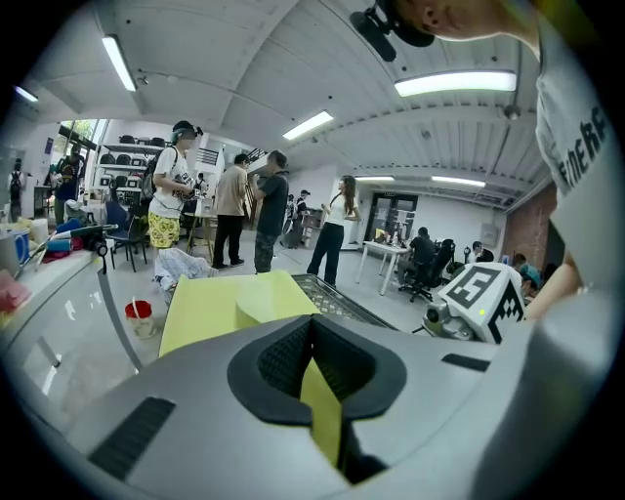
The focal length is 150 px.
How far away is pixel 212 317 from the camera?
1.064 feet

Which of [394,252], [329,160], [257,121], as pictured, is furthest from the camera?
[329,160]

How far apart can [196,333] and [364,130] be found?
305.2cm

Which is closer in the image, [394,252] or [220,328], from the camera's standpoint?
[220,328]

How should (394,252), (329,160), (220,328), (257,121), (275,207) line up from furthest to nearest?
(329,160)
(257,121)
(394,252)
(275,207)
(220,328)

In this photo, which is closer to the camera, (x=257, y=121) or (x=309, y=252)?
(x=257, y=121)

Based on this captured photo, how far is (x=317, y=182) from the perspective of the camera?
4.43m

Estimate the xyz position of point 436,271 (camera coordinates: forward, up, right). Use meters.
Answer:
(1.885, -0.420, 1.998)

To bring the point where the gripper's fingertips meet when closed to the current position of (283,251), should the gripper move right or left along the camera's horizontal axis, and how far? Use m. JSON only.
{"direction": "left", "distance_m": 0.632}

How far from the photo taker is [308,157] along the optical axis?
4.08 m

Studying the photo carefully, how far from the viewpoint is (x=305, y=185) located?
188.38 inches

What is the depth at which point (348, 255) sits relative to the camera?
15.020 ft

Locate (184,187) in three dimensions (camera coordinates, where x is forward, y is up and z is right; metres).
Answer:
(0.970, 0.483, -1.052)

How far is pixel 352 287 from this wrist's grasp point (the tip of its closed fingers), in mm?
2354

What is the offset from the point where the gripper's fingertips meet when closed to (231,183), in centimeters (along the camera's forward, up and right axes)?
(156.0, 84.8, -99.2)

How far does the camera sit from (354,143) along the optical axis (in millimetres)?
2809

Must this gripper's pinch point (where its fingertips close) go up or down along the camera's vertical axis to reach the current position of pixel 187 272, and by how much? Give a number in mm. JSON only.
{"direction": "down", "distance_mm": 152}

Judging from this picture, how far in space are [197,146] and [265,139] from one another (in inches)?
66.01

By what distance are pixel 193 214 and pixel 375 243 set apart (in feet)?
9.68

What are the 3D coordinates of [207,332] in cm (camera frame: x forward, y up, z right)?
(27.6, -20.5, -23.9)

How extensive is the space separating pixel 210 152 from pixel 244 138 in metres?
4.64

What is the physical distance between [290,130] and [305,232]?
2754mm

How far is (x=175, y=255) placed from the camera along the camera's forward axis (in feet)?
2.78

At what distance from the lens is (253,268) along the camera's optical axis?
2.22 m

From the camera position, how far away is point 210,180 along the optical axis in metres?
5.49

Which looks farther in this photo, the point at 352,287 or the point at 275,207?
the point at 352,287

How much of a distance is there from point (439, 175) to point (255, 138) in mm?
4536
